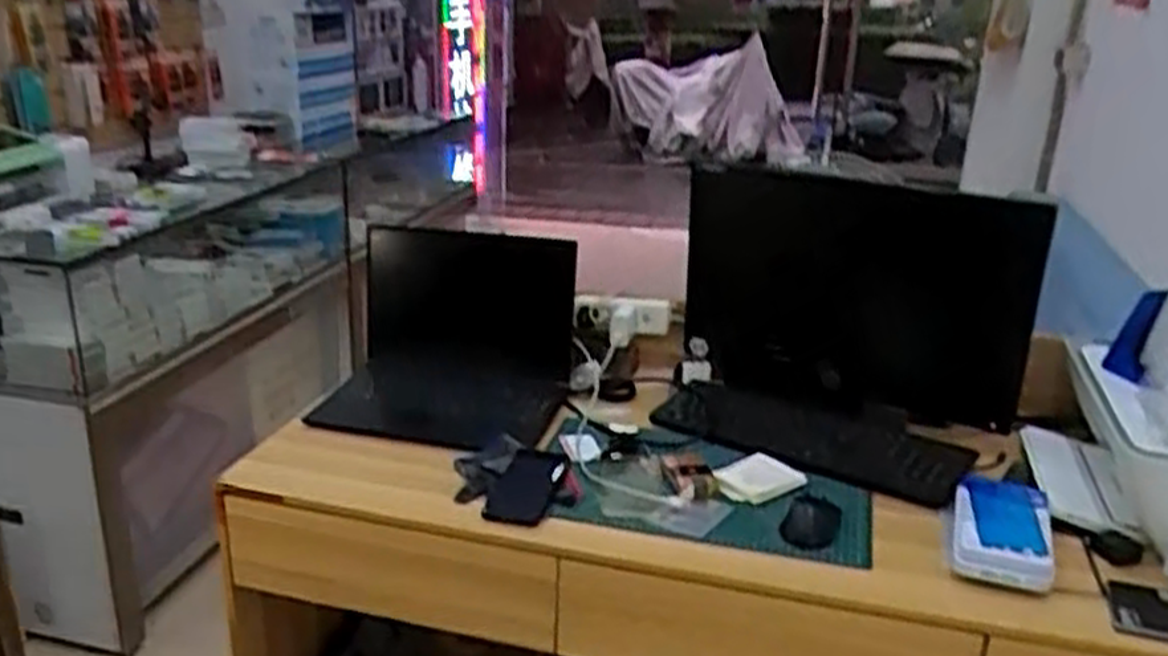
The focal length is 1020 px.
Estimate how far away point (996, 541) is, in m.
1.197
